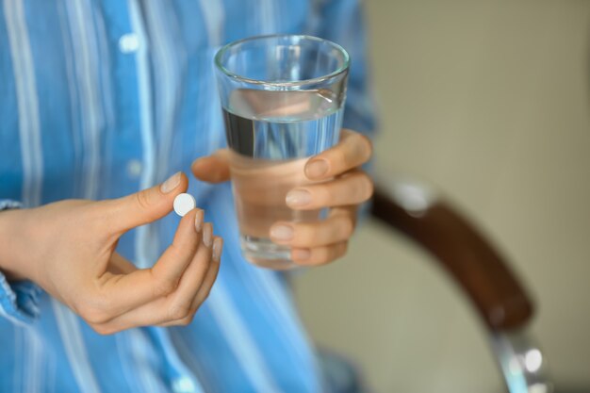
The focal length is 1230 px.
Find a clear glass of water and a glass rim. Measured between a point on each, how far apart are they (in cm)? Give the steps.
Clear glass of water: pixel (277, 127), depth ≈ 74.6 cm
Glass rim: pixel (282, 83), depth ≈ 71.6 cm
Gap across the image ≈ 2.4 cm
Depth gap = 74.6 - 71.6 = 3.0 cm
Distance = sqrt(gap across the image^2 + depth gap^2) = sqrt(2.4^2 + 3.0^2) = 3.8 cm
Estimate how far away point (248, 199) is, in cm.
79.6
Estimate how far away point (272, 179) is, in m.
0.78
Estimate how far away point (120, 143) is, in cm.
95.9
